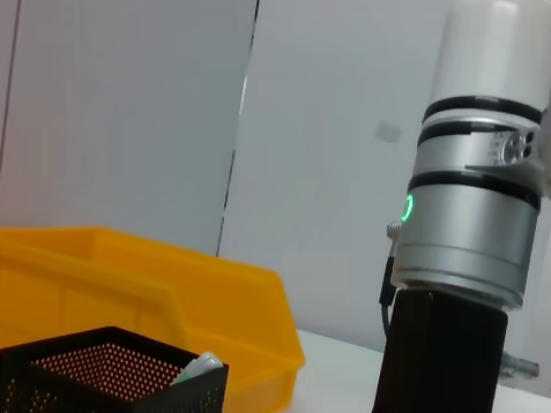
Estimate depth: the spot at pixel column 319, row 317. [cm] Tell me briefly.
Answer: Maybe 90.6cm.
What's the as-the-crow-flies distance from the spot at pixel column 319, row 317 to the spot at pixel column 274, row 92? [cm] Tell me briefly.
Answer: I'd say 29.9cm.
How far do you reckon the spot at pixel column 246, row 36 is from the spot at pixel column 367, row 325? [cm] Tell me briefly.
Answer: That's roughly 40.2cm.
